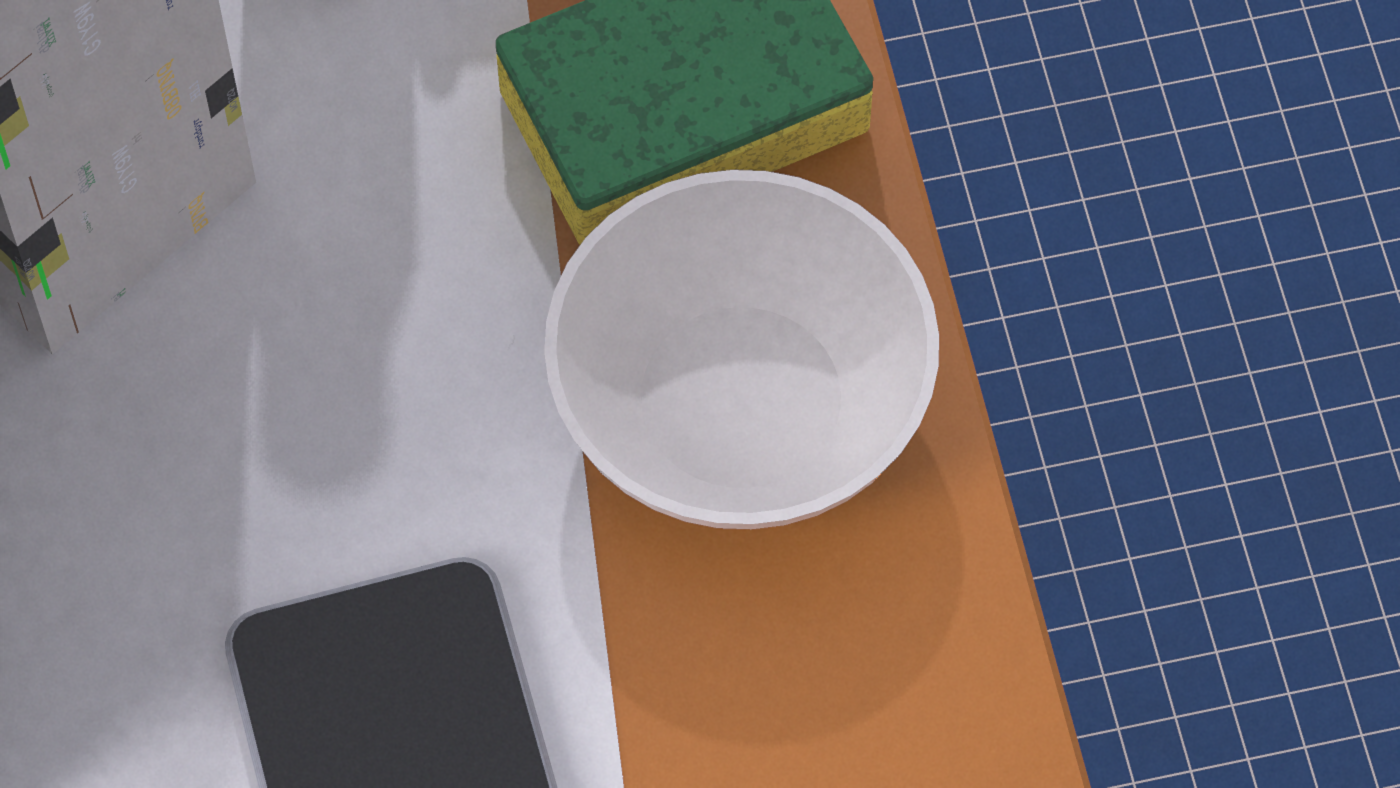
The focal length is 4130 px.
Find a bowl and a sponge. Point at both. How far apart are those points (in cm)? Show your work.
Bowl: pixel (741, 348), depth ≈ 107.0 cm
Sponge: pixel (677, 93), depth ≈ 107.5 cm
Offset across the image ≈ 6.9 cm
Depth offset = 107.5 − 107.0 = 0.5 cm
Straight-line distance = √(offset across the image² + depth offset²) = √(6.9² + 0.5²) = 6.9 cm
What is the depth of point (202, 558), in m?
1.049
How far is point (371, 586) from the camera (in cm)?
103.6
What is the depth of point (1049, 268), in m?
1.926
